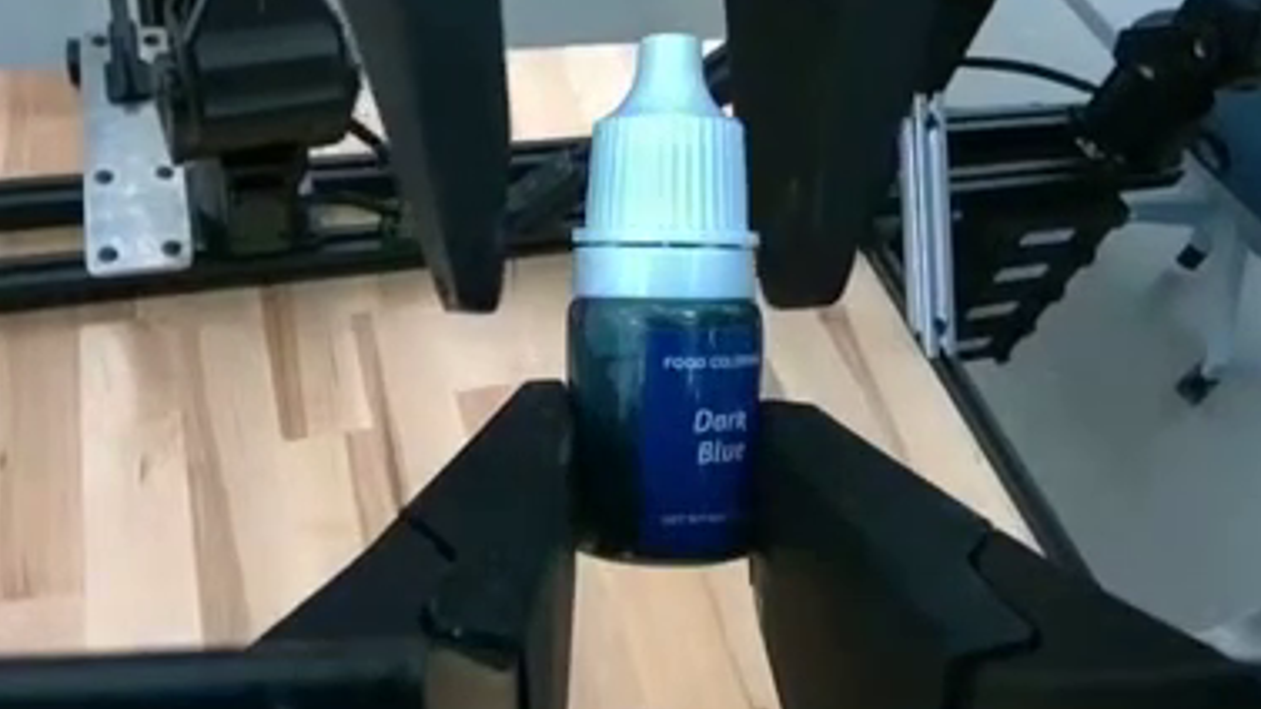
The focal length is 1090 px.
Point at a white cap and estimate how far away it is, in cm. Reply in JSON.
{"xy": [667, 239], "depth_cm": 9.8}
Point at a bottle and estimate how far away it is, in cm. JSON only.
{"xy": [667, 336], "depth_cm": 9.6}
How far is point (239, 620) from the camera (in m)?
0.454
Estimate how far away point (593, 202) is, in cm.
10.3
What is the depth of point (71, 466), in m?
0.485
